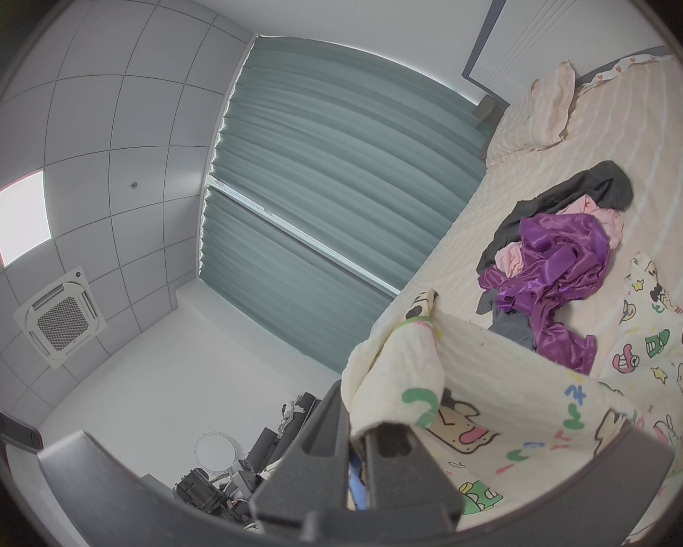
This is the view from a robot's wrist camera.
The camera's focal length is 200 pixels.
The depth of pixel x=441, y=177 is 1.37m.
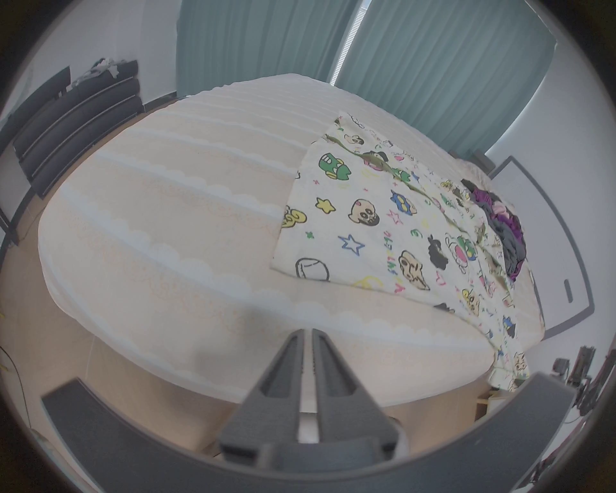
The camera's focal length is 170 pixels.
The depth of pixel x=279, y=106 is 0.32m.
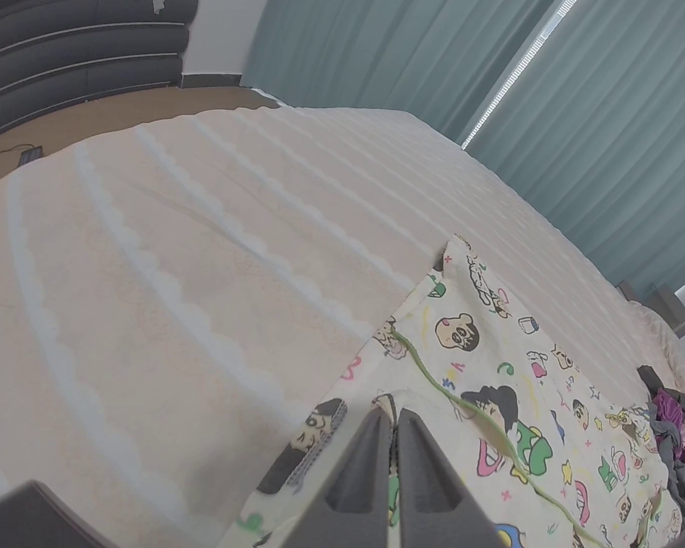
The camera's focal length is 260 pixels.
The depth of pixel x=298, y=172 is 0.31m.
